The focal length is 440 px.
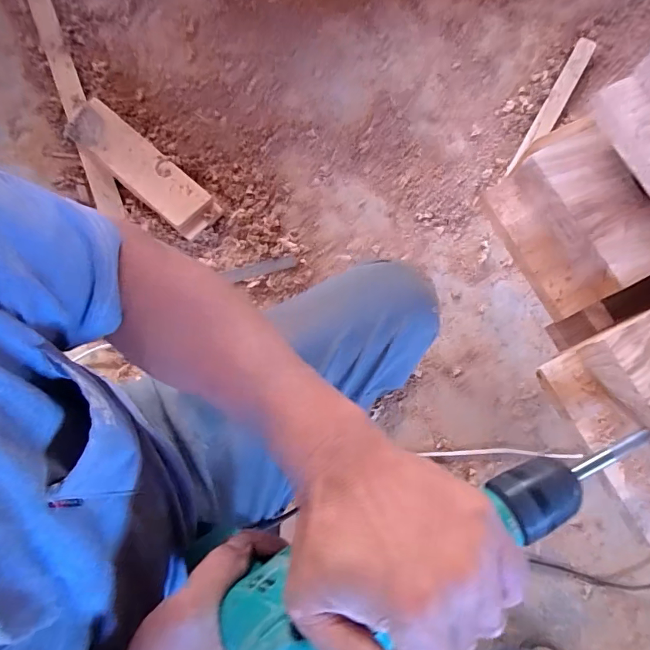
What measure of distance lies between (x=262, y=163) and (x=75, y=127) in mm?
446

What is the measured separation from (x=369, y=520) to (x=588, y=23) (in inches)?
58.02

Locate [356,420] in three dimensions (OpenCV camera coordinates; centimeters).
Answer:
(1.9, 5.7, 26.3)

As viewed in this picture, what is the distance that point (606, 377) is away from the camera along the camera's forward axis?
11.88 inches

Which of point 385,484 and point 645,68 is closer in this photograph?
point 385,484

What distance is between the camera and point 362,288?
1.504 feet

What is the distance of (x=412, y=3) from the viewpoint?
4.249ft

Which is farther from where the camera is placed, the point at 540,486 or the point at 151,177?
the point at 151,177

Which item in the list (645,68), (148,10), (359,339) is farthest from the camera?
(148,10)

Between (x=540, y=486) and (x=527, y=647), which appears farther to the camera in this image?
(x=527, y=647)

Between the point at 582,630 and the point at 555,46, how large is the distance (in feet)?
4.559

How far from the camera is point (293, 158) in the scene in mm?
1074

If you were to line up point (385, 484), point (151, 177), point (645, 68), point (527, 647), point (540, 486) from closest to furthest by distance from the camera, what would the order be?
1. point (385, 484)
2. point (540, 486)
3. point (645, 68)
4. point (527, 647)
5. point (151, 177)

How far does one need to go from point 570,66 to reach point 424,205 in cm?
54.7

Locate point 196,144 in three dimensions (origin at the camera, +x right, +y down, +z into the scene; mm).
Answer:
(-310, -437, 1069)

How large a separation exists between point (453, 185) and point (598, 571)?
0.857 m

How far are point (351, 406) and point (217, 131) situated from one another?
1.021m

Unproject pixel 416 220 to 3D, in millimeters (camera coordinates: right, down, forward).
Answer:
(212, -243, 1026)

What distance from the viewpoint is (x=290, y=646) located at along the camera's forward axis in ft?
0.716

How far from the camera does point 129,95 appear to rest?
3.634 feet

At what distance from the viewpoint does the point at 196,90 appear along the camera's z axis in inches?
44.21

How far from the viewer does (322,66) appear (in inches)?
44.43

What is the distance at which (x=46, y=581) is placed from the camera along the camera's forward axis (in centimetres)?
24.7
